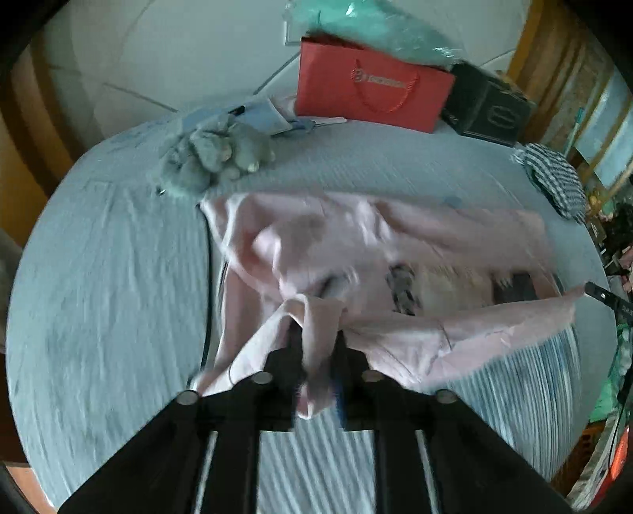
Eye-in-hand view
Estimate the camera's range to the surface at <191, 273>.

Around 9 inches

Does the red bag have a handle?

Yes, it has a red handle.

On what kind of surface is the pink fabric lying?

A surface covered in pale blue-grey fabric

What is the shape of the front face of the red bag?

Rectangular

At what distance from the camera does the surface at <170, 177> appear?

Around 10 inches

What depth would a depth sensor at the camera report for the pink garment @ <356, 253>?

Around 10 inches

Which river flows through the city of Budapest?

The Danube

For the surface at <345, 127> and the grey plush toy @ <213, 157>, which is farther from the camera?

The surface at <345, 127>

